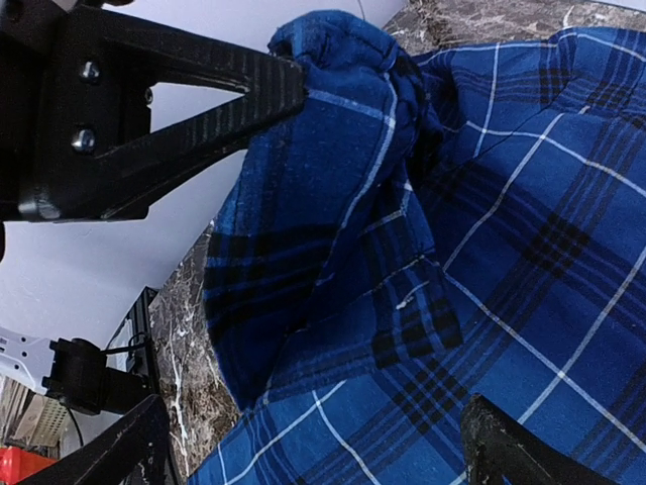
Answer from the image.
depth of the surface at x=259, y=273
0.107 m

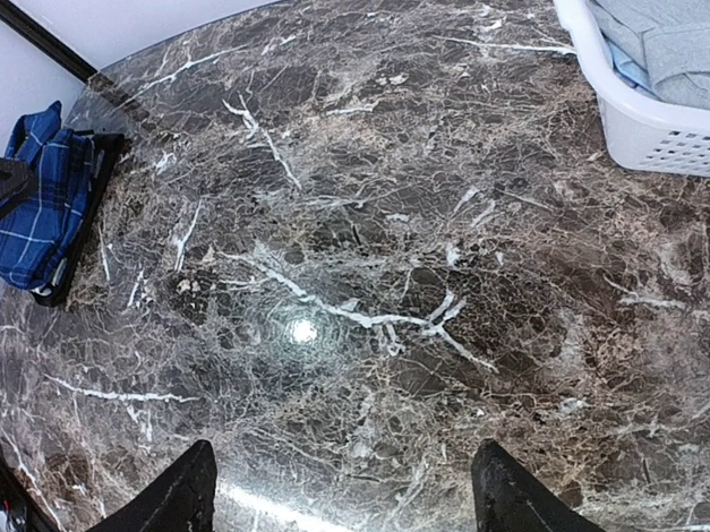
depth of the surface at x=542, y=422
0.195 m

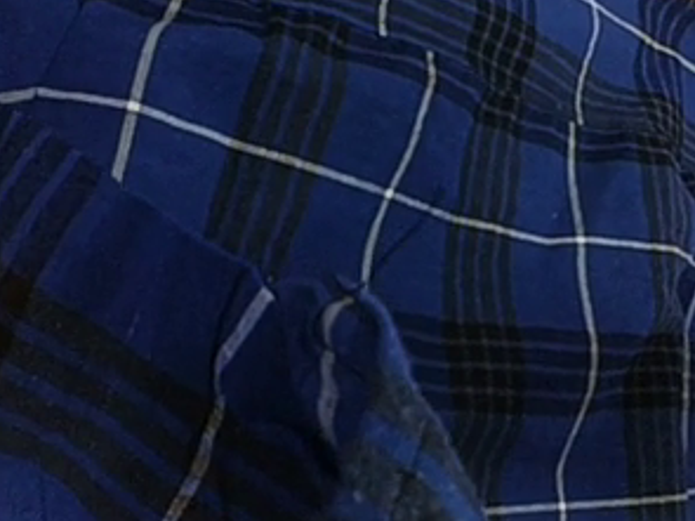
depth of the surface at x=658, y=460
0.357 m

